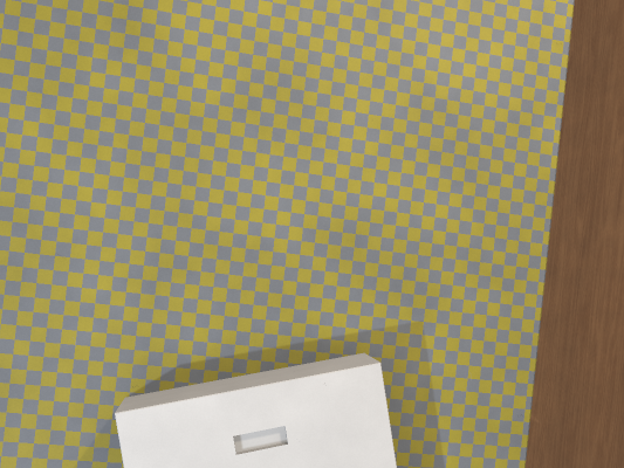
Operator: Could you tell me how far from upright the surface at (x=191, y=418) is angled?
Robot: 90°.
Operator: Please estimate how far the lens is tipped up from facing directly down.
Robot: 11°.
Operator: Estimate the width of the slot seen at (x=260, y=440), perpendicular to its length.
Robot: 1 centimeter.
